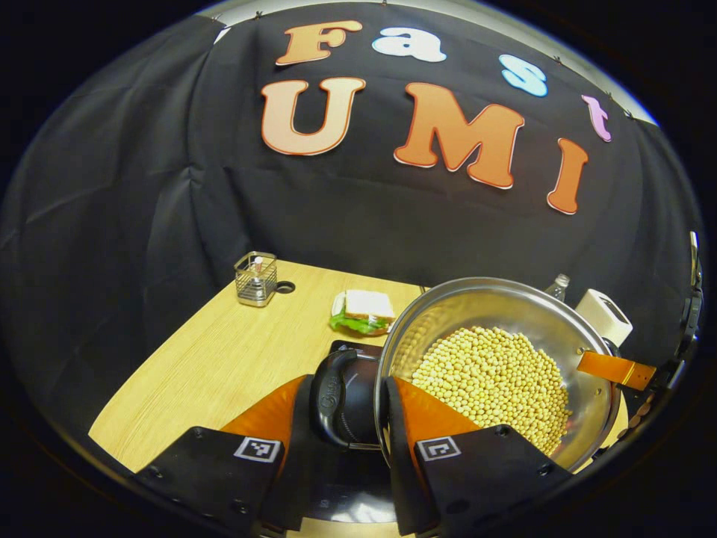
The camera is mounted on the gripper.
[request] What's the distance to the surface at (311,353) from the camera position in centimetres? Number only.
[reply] 39.7
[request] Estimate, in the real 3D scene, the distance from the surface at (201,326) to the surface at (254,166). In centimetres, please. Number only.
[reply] 56.1
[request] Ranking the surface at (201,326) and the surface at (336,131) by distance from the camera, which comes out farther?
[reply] surface at (336,131)
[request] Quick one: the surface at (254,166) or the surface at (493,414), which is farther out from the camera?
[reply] surface at (254,166)
